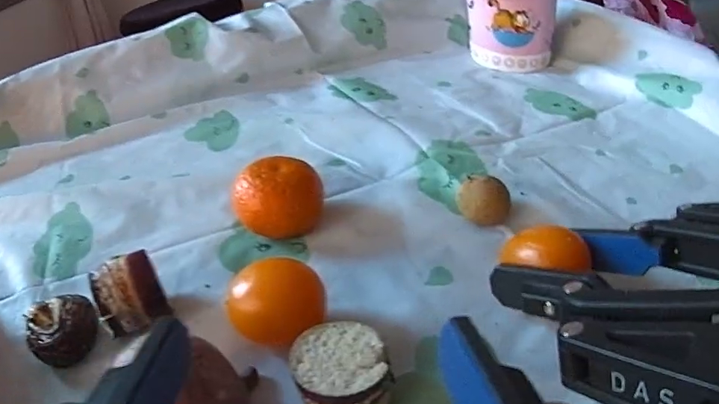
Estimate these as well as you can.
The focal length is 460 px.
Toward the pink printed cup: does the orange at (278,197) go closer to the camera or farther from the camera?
farther

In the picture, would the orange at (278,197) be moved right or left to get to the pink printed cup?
right

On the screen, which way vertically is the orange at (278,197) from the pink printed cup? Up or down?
down

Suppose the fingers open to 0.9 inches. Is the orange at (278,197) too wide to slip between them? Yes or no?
yes

